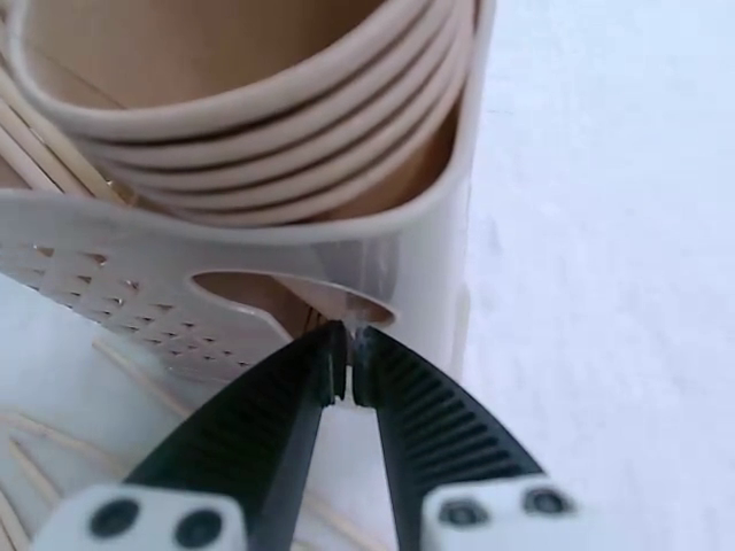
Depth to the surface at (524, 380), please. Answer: approx. 0.220 meters
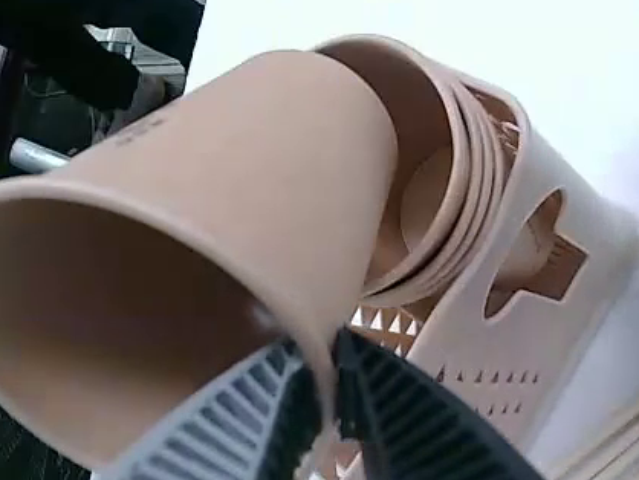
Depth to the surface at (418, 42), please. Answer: approx. 0.373 meters
